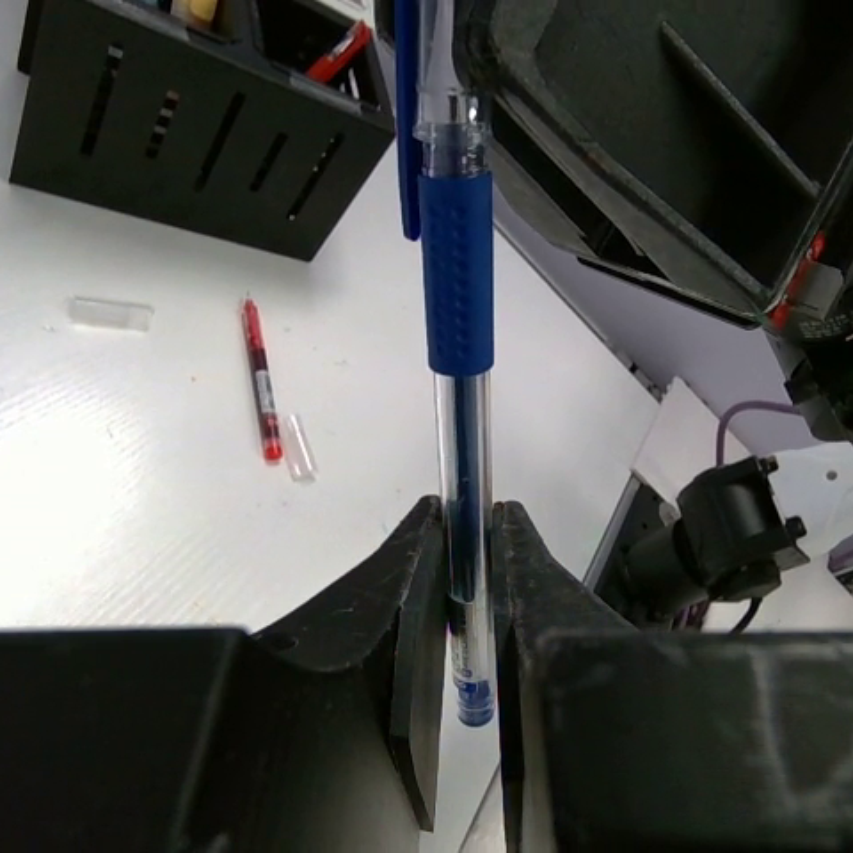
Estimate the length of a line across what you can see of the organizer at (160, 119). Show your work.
Physical size ≈ 23.5 cm
Opposite edges: (19, 55), (382, 150)
Size in pixels = sqrt((382 - 19)^2 + (150 - 55)^2) = 375 px
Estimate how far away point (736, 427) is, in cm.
79.0
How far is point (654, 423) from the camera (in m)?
0.702
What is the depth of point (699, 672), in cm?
3.3
